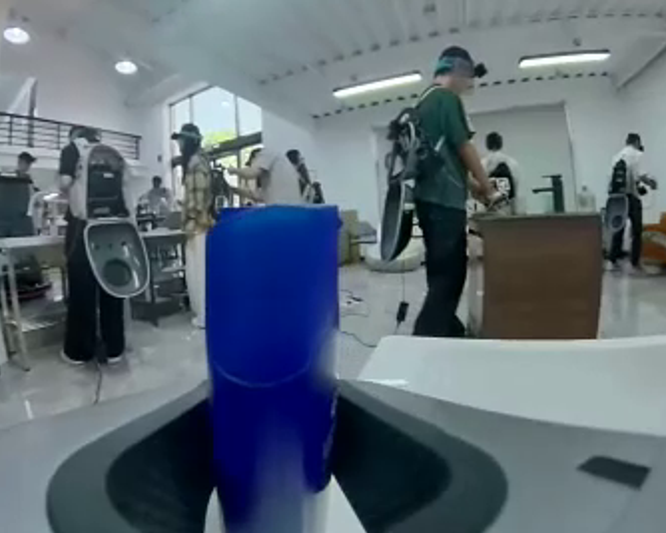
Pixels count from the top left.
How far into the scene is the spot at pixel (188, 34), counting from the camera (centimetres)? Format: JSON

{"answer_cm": 240.2}

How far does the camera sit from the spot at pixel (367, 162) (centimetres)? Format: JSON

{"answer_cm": 510.6}

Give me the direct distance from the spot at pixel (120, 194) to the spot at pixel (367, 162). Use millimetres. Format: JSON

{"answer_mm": 4326}

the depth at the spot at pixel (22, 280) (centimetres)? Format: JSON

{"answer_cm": 162.6}

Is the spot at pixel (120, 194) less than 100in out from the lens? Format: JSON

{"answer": true}

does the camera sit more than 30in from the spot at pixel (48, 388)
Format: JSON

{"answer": true}

